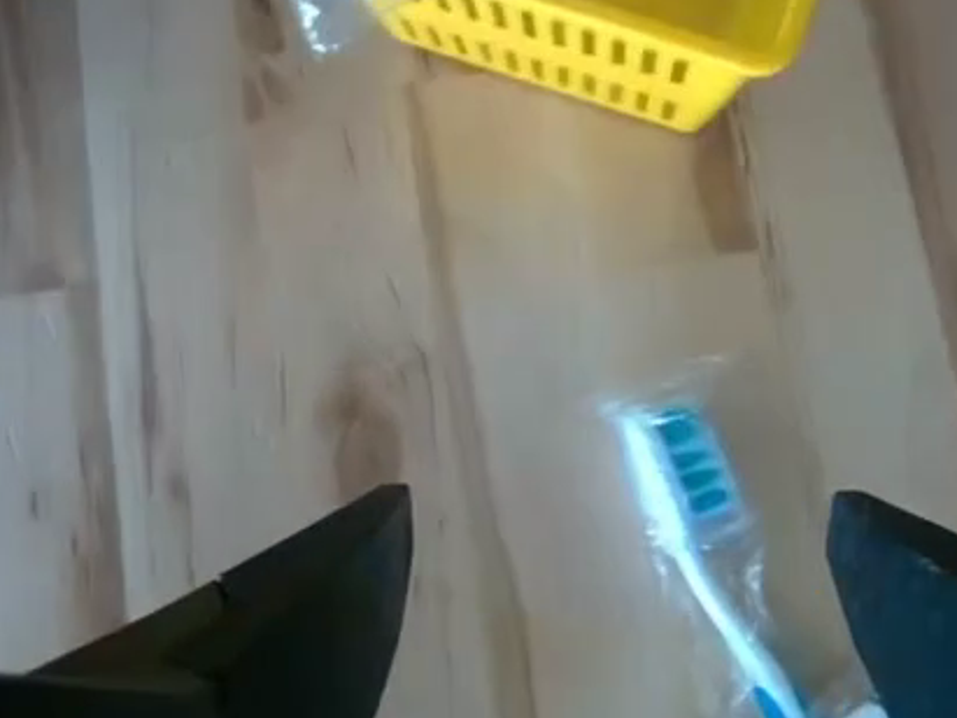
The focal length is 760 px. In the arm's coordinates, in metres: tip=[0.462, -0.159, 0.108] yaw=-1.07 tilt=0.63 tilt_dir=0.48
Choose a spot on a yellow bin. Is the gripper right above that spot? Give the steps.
Yellow bin: at (650, 47)
Spot straight below the gripper: (592, 572)
Gap right in the image ≈ 0.010 m
Gap up in the image ≈ 0.104 m
Image right, in the arm's axes = (cos(yaw), sin(yaw)) = (cos(-1.07), sin(-1.07)) = (0.480, -0.877)
Image up, in the arm's axes = (-sin(yaw), cos(yaw)) = (0.877, 0.480)
Move = gap right × image right + gap up × image up = 0.010 × (0.480, -0.877) + 0.104 × (0.877, 0.480) = (0.096, 0.041) m
Goal = tip + move = (0.462, -0.159) + (0.096, 0.041) = (0.558, -0.118) m
Distance to move = √(0.096² + 0.041²) = 0.104 m
Lined up (within 0.02 m)? 0.104 ≥ 0.02, so no
